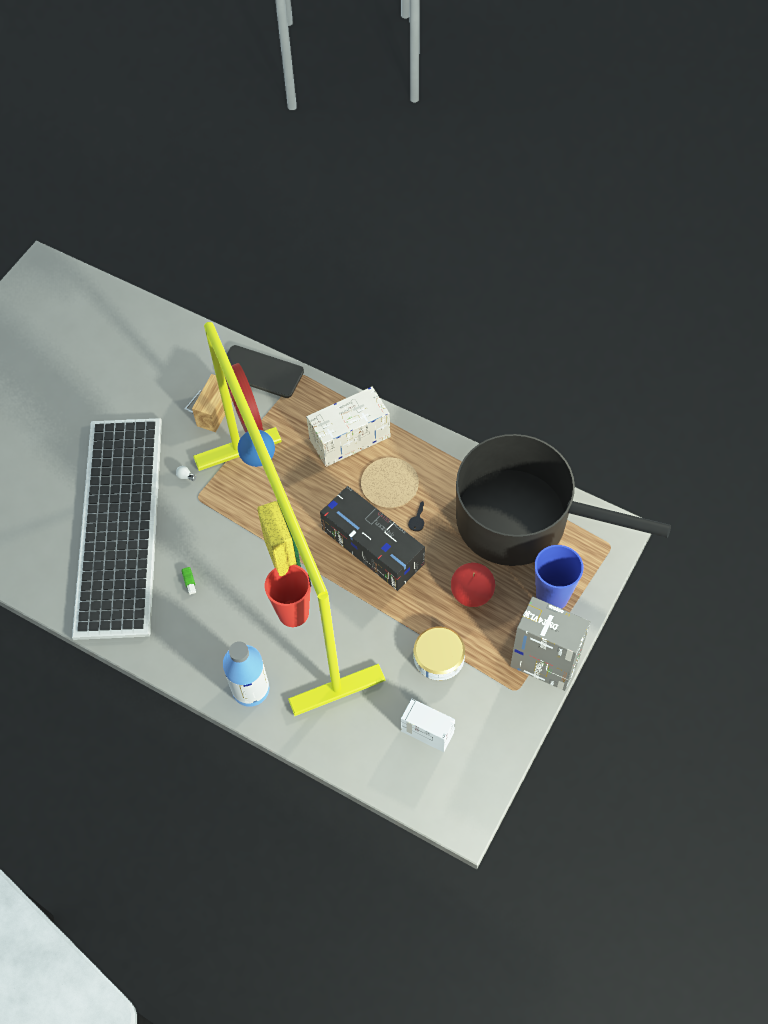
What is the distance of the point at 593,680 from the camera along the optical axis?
2974 mm

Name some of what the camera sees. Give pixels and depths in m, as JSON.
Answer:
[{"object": "ball", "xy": [251, 451], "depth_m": 1.895}, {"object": "bottle", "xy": [246, 674], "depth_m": 1.966}]

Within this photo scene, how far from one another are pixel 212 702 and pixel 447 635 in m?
0.403

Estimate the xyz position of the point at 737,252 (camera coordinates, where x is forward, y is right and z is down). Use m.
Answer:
(3.588, 1.006, -0.739)

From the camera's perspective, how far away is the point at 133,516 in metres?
2.229

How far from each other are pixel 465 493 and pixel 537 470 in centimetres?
13.5

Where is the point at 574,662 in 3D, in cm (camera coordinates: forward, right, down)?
(199.0, 30.1, 23.8)

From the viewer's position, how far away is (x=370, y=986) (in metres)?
2.655

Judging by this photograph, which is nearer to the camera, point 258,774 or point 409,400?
point 258,774

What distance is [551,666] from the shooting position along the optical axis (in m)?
2.013

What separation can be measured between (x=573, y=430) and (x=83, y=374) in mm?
1406

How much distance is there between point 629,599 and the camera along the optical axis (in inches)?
120.99

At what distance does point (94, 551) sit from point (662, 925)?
1.461 m

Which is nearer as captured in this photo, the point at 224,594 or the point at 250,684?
the point at 250,684

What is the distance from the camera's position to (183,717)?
116.19 inches

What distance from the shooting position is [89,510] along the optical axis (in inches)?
88.06

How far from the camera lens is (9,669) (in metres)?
3.019
